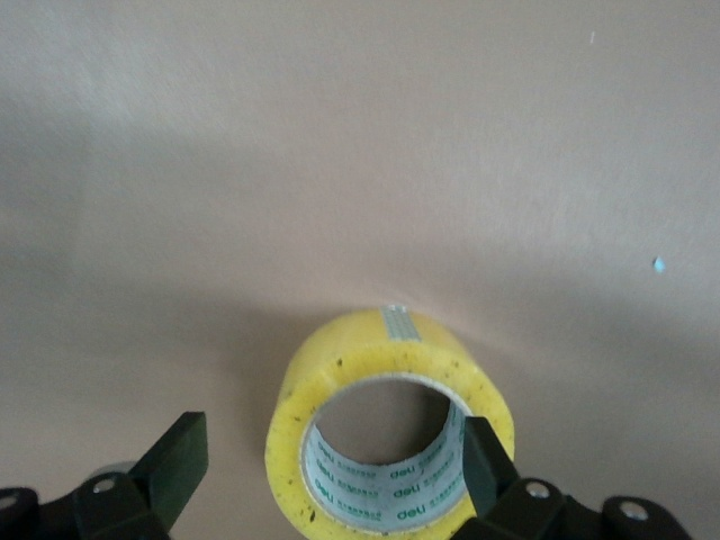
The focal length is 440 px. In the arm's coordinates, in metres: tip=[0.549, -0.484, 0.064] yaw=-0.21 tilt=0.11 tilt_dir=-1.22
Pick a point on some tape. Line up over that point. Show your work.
Tape: at (388, 439)
Where the gripper would land: (336, 373)
Error right in the picture ≈ 0.027 m
Error up in the picture ≈ -0.039 m
Picture right, in the arm's axes = (cos(yaw), sin(yaw)) = (cos(-0.21), sin(-0.21)) = (0.978, -0.208)
Picture up, in the arm's axes = (-sin(yaw), cos(yaw)) = (0.208, 0.978)
Move = error right × picture right + error up × picture up = 0.027 × (0.978, -0.208) + (-0.039) × (0.208, 0.978) = (0.018, -0.044) m
Target = tip + move = (0.549, -0.484) + (0.018, -0.044) = (0.567, -0.528) m
Distance to move = √(0.018² + (-0.044)²) = 0.048 m
Lined up to begin with (within 0.02 m)? 0.048 ≥ 0.02, so no
